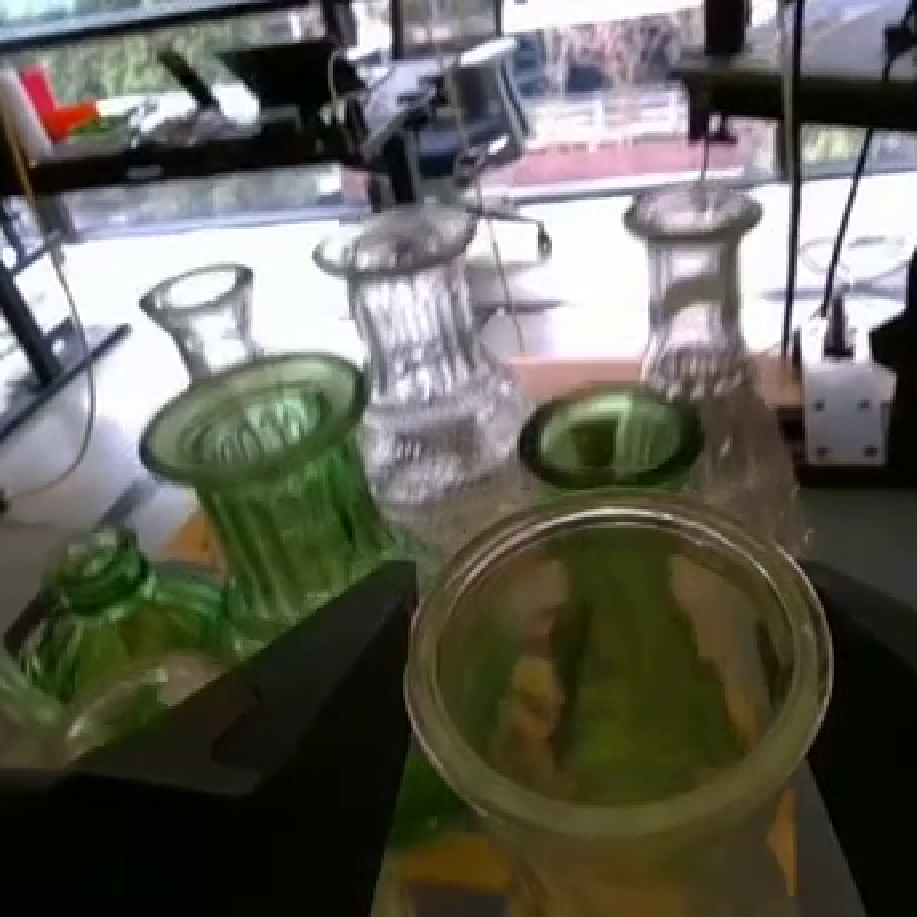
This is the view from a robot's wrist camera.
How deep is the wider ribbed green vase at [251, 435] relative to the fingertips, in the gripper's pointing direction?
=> approx. 7.5 cm
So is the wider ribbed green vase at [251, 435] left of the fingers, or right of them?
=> left
